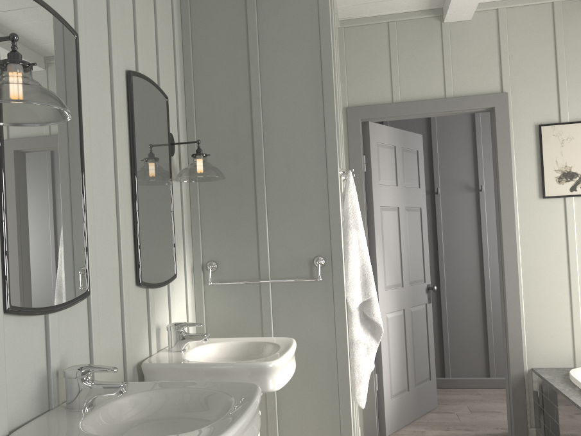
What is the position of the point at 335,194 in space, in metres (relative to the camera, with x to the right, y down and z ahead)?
(0.22, -0.11, 2.78)

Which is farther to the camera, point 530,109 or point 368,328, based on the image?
point 530,109

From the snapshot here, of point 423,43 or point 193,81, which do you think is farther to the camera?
point 423,43

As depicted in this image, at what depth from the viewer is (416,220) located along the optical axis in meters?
4.31

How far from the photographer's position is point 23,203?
1.43 m

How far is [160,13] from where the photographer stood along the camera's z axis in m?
2.62

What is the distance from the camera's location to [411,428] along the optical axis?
3.92 meters

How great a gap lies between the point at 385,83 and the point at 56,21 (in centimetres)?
253

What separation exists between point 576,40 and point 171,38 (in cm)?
251

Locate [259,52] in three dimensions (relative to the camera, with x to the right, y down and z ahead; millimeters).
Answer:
(-158, -831, 2868)

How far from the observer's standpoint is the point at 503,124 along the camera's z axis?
3.66m

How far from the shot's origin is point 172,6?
9.11 ft

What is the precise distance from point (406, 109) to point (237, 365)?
2.33 metres

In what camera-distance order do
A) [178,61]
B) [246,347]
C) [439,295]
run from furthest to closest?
[439,295], [178,61], [246,347]

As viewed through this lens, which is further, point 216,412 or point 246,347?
point 246,347

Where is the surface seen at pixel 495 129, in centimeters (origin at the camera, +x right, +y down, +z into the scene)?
(129, -56, 369)

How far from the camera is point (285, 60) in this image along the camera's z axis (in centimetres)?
285

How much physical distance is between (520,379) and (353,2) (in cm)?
256

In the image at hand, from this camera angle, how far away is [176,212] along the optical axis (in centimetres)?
265

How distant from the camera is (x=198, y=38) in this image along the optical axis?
291 centimetres

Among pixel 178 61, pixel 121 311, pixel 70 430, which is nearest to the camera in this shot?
pixel 70 430

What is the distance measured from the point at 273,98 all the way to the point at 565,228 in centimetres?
205

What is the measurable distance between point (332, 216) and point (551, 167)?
5.48 feet
